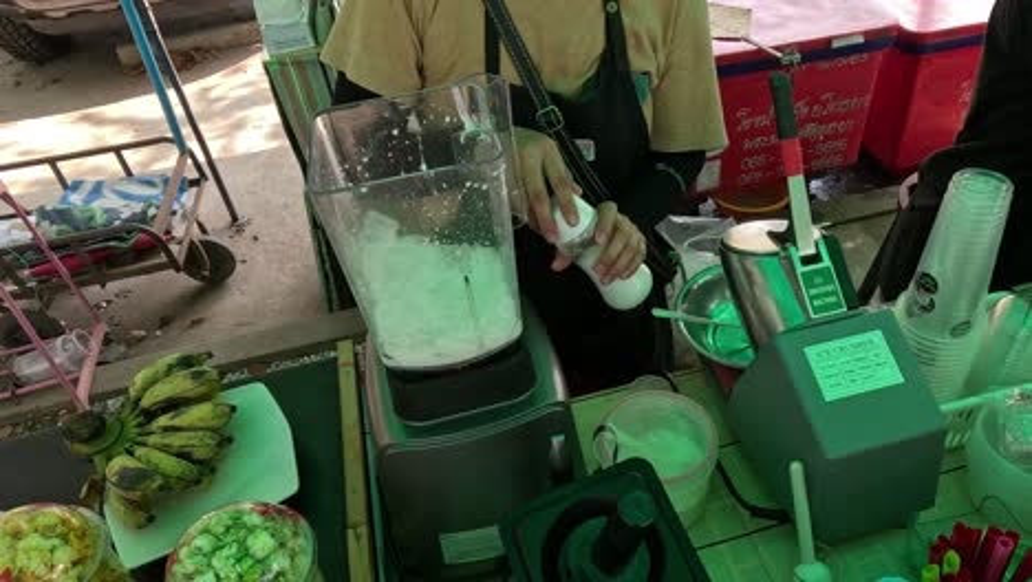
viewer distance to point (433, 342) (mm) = 807
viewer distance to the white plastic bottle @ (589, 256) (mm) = 921
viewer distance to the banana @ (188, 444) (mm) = 871
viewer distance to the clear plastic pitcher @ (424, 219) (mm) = 803
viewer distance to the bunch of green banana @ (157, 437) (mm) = 869
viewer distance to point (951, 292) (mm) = 863
